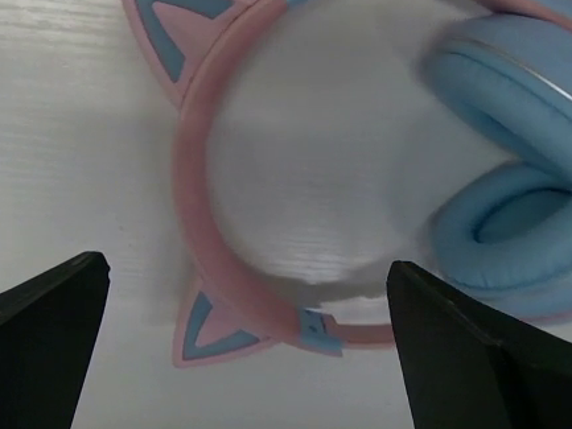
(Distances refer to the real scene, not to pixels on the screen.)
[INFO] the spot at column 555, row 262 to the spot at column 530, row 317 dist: 4cm.
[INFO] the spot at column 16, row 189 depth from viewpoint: 22cm.
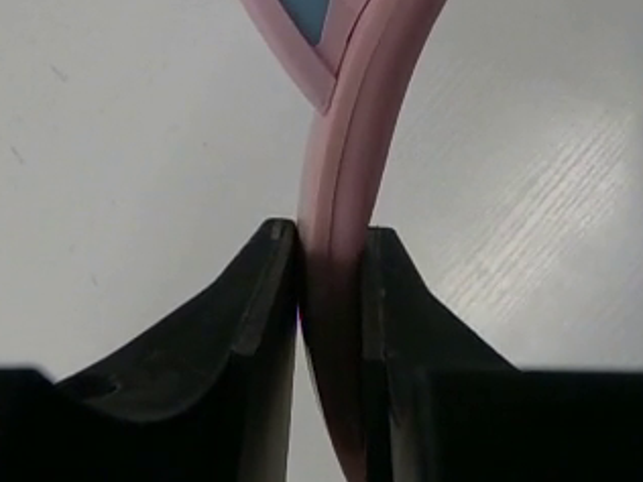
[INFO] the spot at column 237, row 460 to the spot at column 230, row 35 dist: 40cm.
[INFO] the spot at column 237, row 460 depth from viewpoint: 8cm.
